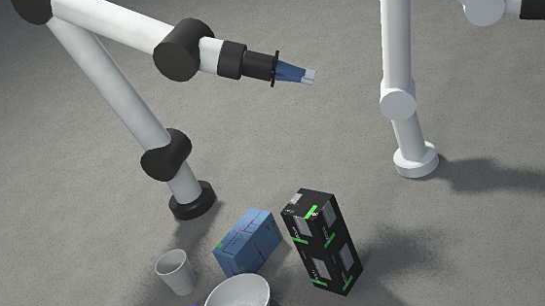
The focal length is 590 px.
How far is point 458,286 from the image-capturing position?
102.4 centimetres

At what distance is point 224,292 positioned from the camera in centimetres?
117.5

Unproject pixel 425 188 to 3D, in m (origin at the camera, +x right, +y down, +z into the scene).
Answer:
(0.323, 0.076, 1.246)

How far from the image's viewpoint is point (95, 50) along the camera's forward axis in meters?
1.26

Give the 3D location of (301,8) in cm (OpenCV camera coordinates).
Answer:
(11.3, -57.1, 231.4)

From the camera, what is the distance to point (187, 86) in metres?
2.09

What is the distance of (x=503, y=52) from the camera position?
155.3 cm

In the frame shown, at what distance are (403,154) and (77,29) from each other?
73.5 centimetres

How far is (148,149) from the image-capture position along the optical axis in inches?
53.92

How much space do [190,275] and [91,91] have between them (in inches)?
53.03

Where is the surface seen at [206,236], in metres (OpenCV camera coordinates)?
(-0.150, 0.191, 1.383)

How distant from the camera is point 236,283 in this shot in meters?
1.18

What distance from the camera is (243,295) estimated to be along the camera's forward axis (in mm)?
1176

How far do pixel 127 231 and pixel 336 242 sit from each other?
66.1cm

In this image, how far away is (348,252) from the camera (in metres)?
1.08

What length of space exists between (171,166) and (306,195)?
0.42 m
